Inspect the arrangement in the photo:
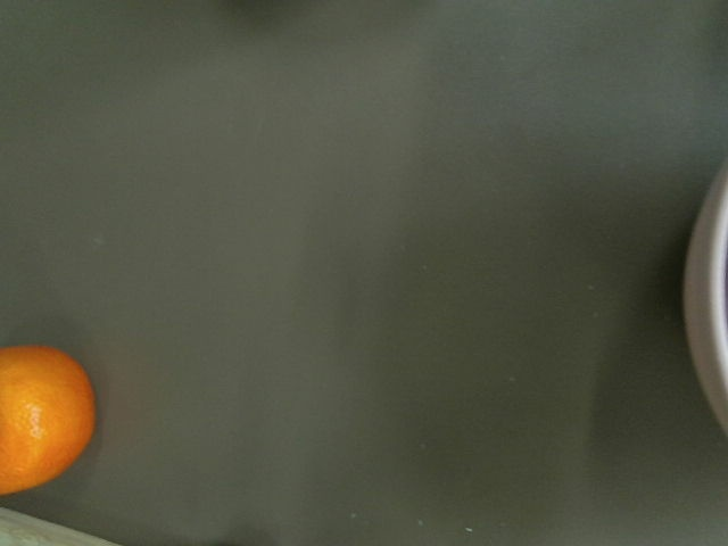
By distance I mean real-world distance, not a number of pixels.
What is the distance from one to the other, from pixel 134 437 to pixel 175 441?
0.98 inches

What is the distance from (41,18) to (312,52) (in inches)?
6.81

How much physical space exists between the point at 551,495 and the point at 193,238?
225mm

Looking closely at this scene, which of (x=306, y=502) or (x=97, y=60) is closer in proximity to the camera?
(x=306, y=502)

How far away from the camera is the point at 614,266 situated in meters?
0.25

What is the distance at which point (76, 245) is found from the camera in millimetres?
303

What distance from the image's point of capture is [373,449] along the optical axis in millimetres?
267

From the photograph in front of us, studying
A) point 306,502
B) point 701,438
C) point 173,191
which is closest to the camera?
point 701,438

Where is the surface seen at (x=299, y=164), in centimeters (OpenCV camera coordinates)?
(-3.5, -5.7, 28.0)

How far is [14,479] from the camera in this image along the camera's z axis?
253 millimetres

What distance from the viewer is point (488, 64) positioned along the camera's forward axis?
0.867 feet

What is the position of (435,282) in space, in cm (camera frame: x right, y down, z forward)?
(3.5, 0.6, 26.5)

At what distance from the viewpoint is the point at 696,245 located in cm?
15.5

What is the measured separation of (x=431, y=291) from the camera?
0.869ft

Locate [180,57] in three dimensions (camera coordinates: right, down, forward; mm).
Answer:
(-104, -121, 296)

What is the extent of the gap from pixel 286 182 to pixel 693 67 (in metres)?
0.21

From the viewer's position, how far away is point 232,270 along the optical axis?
0.934 ft

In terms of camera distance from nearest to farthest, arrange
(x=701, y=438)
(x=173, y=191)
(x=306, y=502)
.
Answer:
(x=701, y=438) → (x=306, y=502) → (x=173, y=191)

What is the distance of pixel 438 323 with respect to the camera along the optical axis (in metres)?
0.26

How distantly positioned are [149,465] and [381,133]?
0.720ft

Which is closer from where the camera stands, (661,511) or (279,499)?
(661,511)

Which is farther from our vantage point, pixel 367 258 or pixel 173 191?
pixel 173 191

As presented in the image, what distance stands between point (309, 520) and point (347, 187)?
174 mm
